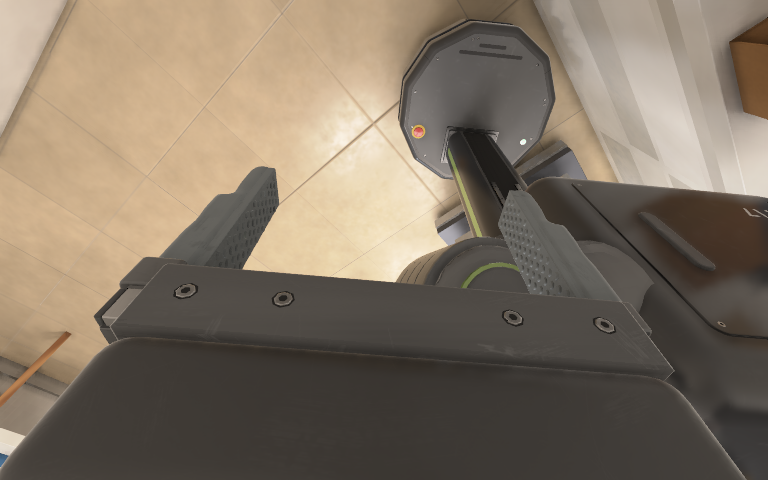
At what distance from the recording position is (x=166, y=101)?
1.371 metres

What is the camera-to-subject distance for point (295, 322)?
0.219 ft

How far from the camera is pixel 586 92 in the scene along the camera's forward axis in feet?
3.962

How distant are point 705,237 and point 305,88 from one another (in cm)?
134.7

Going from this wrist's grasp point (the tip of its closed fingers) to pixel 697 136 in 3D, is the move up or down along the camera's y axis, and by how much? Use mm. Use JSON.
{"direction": "up", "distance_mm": 213}

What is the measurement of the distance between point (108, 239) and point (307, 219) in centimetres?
112.2

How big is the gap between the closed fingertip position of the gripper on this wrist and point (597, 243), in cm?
18.8

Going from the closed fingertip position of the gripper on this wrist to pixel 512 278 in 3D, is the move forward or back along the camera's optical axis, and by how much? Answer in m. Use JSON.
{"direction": "forward", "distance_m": 0.041}

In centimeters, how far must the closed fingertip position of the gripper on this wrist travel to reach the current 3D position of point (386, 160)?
137.4

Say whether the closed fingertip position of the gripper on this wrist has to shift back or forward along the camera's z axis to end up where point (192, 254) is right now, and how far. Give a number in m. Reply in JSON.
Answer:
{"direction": "back", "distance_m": 0.064}

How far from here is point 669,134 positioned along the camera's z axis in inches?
33.55

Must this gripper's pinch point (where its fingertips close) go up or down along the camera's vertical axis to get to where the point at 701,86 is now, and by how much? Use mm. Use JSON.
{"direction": "up", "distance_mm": 218}

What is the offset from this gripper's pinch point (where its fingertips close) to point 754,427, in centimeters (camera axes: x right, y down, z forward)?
(19.2, 12.0, 1.2)

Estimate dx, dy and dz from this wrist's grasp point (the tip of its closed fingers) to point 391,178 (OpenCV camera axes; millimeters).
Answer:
(31, -267, 1383)

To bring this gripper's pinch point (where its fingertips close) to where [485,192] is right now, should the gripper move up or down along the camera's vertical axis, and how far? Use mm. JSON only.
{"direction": "up", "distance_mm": 90}

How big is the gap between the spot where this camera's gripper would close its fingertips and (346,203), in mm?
1488

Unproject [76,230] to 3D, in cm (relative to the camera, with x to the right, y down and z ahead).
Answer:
(-165.1, -5.1, 177.2)

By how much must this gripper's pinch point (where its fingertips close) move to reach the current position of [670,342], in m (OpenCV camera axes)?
(0.160, 0.080, 0.026)

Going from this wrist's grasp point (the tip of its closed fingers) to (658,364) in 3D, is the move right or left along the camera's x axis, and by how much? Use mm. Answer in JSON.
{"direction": "right", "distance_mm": 51}

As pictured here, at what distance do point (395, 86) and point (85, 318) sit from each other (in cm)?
248.6
